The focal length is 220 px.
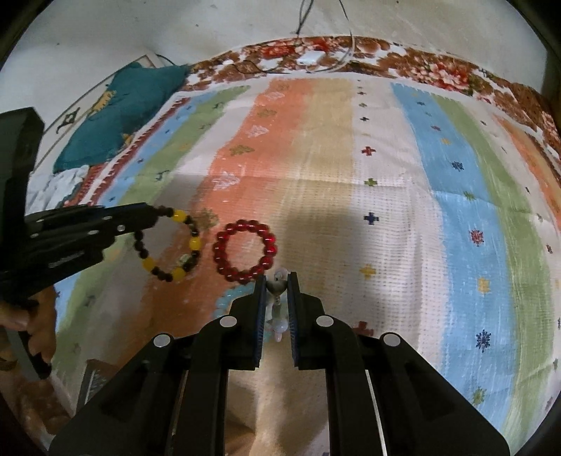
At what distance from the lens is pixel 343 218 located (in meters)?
0.219

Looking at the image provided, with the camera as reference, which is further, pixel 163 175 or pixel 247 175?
pixel 163 175

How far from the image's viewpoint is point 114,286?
21.7 cm

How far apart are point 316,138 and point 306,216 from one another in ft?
0.500

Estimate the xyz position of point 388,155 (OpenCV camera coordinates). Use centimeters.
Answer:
(15.2, -10.4, 26.1)

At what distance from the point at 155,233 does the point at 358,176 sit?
27.6cm

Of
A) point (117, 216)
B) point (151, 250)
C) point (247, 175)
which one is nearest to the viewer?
point (117, 216)

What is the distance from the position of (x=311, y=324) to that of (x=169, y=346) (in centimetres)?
5.6

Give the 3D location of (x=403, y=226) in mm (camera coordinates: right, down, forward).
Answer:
(129, -4, 198)

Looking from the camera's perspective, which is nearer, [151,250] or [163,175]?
[151,250]

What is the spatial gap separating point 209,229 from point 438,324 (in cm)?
25.9

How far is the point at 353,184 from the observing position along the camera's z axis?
0.799 feet

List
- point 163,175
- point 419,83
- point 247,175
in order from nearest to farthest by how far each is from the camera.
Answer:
1. point 247,175
2. point 163,175
3. point 419,83

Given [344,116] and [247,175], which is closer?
[247,175]

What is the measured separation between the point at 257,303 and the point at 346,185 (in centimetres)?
19.6

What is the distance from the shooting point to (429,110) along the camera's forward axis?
0.324 m

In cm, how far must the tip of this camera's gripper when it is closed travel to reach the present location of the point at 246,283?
7.7

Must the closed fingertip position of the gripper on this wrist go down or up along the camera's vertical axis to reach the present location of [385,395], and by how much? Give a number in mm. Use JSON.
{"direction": "down", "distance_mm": 18}

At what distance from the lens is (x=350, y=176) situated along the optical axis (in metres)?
0.252

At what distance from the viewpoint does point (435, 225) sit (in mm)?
189

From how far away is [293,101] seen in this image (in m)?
0.398

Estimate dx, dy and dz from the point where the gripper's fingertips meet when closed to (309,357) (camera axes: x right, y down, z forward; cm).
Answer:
(0.9, 0.8, -6.3)

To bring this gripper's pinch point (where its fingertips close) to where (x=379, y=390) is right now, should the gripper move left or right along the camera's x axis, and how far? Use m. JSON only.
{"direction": "right", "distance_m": 0.034}

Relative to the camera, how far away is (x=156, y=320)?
0.187m

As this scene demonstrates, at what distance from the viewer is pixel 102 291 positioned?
0.214m

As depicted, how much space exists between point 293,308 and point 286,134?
306 mm

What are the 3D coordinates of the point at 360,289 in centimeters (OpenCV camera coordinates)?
(7.1, 5.3, 17.6)
